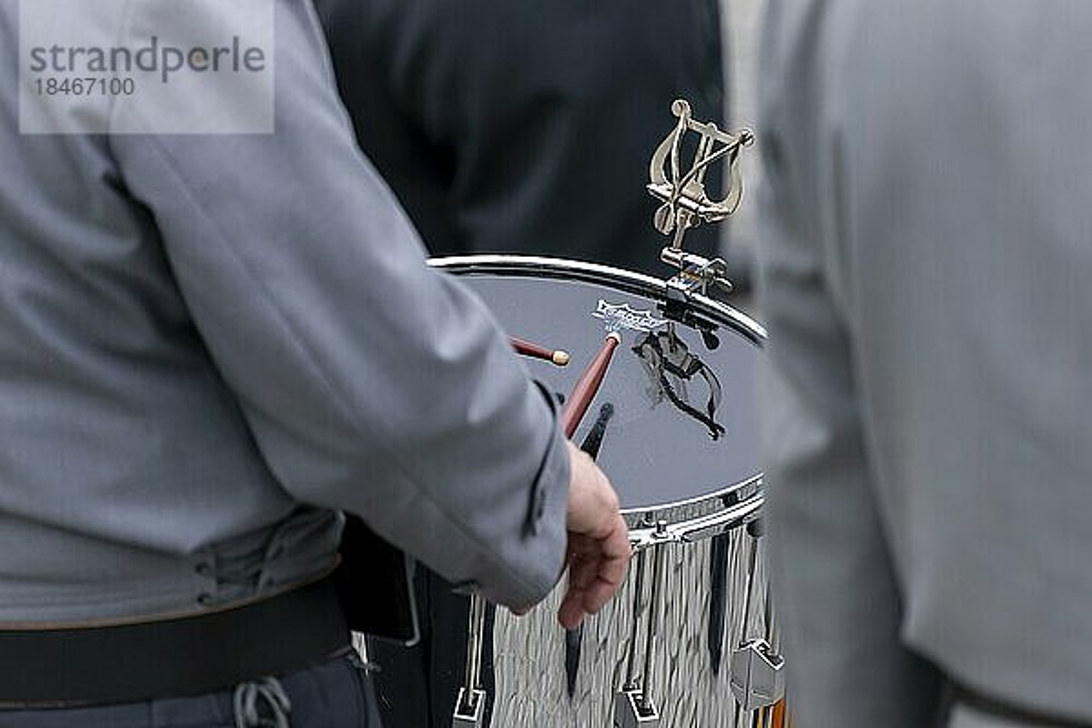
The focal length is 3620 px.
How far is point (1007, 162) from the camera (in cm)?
211.4
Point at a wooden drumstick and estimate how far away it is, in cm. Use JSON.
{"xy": [588, 386], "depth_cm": 301.0}
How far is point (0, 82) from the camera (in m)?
2.367
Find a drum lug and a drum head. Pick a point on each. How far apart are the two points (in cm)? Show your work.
Drum lug: pixel (758, 676), depth: about 301.0 cm
Drum head: pixel (648, 377), depth: about 308.5 cm
Offset in the image plane: about 26.3 cm
Depth offset = 308.5 - 301.0 = 7.5 cm
Total distance = sqrt(offset in the image plane^2 + depth offset^2) = sqrt(26.3^2 + 7.5^2) = 27.3 cm
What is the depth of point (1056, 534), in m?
2.140
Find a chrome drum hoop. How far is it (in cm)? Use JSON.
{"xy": [701, 306], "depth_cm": 311.2}
